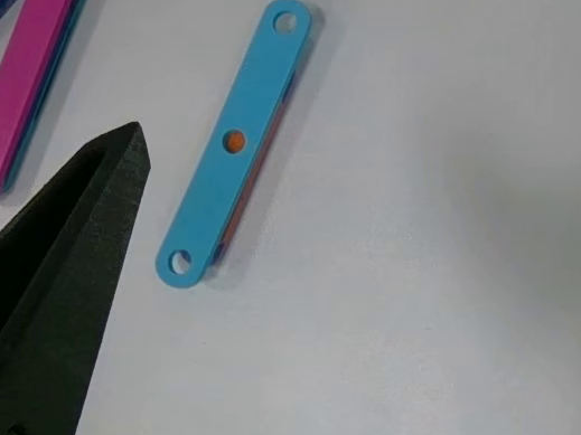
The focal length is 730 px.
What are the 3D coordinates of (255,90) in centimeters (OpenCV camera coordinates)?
(-1.3, -4.9, 28.1)

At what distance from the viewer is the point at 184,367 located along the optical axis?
0.293 m

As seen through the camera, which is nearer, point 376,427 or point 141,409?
point 376,427

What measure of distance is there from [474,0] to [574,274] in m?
0.109

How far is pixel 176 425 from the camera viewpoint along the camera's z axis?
291 mm

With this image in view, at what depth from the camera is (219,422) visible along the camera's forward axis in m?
0.286

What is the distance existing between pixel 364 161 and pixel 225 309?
78mm

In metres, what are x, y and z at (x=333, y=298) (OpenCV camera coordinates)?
(0.017, 0.030, 0.276)

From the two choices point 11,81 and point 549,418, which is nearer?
point 549,418

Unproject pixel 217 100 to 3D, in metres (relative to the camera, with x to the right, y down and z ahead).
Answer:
(-0.029, -0.048, 0.298)

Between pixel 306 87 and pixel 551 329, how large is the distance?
13.0cm

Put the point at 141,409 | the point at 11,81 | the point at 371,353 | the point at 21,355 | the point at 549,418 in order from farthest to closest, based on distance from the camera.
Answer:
the point at 11,81
the point at 141,409
the point at 371,353
the point at 549,418
the point at 21,355

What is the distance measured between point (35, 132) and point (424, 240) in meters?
0.174

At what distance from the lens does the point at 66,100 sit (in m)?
0.321

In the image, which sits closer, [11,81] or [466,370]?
[466,370]

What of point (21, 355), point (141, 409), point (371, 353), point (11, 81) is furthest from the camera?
point (11, 81)

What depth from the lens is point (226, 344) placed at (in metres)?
0.288

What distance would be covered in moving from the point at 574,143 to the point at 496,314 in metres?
0.068

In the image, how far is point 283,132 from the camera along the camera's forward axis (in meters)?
0.288

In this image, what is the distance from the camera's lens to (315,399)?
27.5 cm

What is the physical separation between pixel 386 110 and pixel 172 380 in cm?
13.3

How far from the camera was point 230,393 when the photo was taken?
0.286 m

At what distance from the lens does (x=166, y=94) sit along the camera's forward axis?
30.6cm
